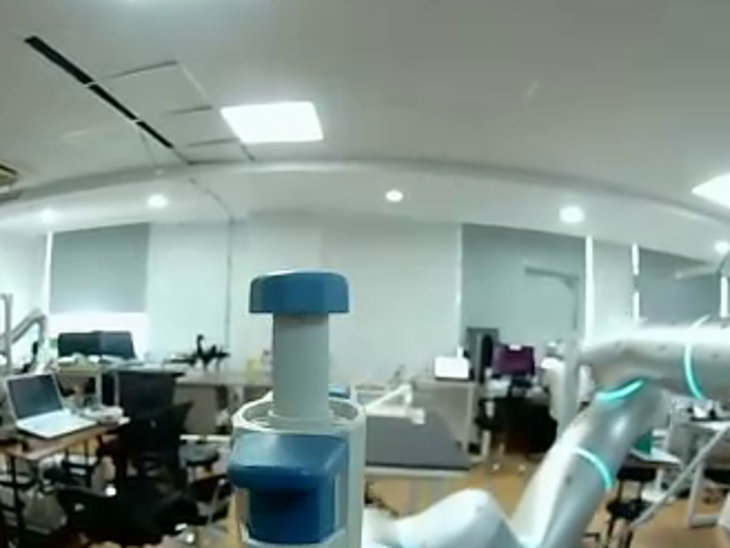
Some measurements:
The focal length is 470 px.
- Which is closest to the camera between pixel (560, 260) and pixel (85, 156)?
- pixel (85, 156)
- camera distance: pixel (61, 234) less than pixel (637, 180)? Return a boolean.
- false
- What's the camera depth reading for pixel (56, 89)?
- ~2.18 m
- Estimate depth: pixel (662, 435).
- ~3.50 m
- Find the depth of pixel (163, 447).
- ~1.73 m
